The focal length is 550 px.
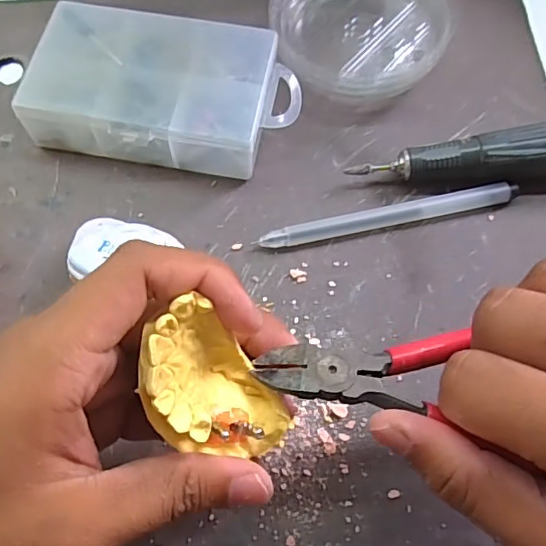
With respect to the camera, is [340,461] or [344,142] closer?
[340,461]

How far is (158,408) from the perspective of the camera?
0.15 meters

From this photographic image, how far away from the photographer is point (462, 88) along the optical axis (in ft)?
1.01

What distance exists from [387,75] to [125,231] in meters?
0.16

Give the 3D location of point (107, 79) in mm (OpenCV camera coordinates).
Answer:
(-80, -94, 262)

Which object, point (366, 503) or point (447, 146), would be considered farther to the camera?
point (447, 146)

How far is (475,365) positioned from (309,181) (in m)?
0.15

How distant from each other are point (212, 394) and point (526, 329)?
95mm

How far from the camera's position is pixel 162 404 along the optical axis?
157mm

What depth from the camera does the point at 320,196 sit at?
277mm

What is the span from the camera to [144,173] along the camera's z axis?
278 mm

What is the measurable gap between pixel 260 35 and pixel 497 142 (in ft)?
0.41

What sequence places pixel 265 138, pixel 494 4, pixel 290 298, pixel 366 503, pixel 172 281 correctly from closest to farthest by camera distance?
pixel 172 281, pixel 366 503, pixel 290 298, pixel 265 138, pixel 494 4

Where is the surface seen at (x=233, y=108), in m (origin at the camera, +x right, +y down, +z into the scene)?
(-0.019, -0.078, 0.260)

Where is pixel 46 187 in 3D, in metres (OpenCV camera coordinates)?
(-0.115, -0.044, 0.274)

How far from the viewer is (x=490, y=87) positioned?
30.7 centimetres

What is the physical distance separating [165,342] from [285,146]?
0.16m

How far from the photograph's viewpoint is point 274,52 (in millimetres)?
272

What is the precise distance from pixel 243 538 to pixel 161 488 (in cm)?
7.2

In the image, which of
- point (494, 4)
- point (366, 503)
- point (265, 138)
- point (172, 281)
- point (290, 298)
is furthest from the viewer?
point (494, 4)

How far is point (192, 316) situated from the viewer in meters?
0.16

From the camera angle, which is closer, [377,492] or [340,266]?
[377,492]

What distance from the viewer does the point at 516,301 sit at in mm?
164
